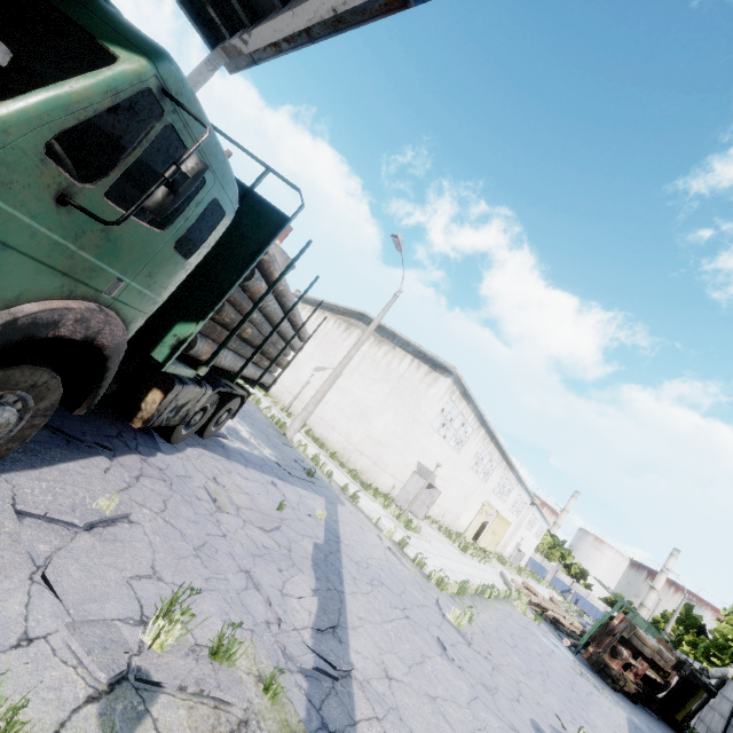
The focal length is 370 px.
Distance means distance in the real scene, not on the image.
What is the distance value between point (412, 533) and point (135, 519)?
13897 mm

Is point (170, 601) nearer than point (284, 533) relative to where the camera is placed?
Yes

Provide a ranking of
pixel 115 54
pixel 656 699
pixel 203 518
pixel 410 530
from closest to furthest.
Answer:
1. pixel 115 54
2. pixel 203 518
3. pixel 410 530
4. pixel 656 699

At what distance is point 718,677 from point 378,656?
89.4 ft

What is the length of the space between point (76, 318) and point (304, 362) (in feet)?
79.8

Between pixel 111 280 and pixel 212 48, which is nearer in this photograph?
pixel 111 280

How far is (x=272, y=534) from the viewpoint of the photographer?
259 inches

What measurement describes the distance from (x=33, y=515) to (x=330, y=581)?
182 inches

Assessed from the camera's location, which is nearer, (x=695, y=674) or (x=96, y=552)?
(x=96, y=552)

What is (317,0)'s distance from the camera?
19.9ft

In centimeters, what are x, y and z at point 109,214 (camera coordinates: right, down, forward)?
(-185, -109, 264)

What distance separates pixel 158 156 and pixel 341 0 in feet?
14.2

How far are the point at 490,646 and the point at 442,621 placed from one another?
2056 mm

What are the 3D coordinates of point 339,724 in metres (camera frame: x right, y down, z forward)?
(-0.27, 3.59, 3.68)

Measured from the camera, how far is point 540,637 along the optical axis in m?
15.5

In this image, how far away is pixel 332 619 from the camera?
5.21 m

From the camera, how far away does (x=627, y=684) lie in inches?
657

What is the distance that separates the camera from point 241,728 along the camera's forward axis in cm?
294

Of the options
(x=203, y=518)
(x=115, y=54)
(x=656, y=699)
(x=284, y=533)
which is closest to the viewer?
(x=115, y=54)

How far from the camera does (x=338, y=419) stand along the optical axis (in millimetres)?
22891

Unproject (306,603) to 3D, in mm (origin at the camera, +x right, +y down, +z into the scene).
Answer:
(-854, 3360, 5207)

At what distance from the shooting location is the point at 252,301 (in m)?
5.70

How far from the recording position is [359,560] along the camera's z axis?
8500 millimetres
